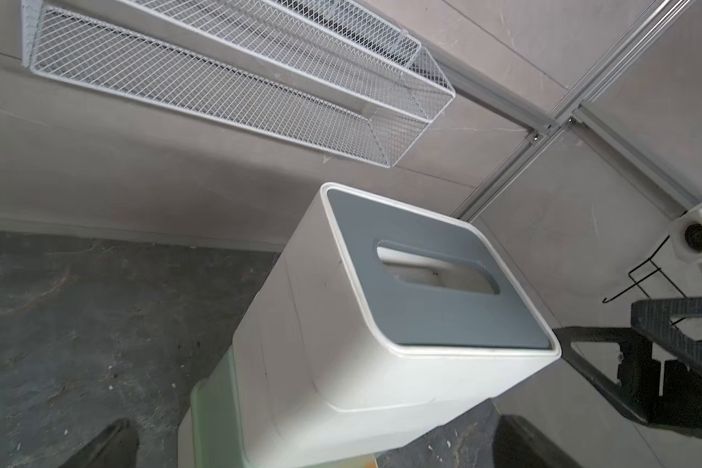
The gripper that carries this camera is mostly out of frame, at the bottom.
1. Which direction, left or right, aligns the end effector with the grey lid at (430, 315)?
right
2. what is distance of the grey lid at (430, 315) to the camera
[millimeters]
206 millimeters
